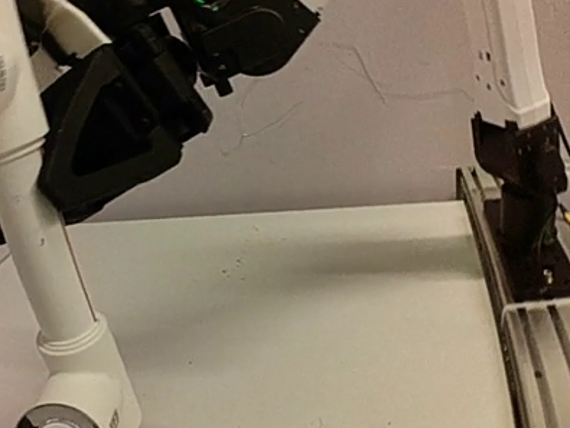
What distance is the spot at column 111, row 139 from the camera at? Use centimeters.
20.5 cm.
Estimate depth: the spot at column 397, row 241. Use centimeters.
57.9 cm.
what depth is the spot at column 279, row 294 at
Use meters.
0.522 m.
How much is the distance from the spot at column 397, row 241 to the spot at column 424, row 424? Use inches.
10.8 in.
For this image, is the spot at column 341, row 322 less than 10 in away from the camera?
No.
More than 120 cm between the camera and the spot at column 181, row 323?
No.
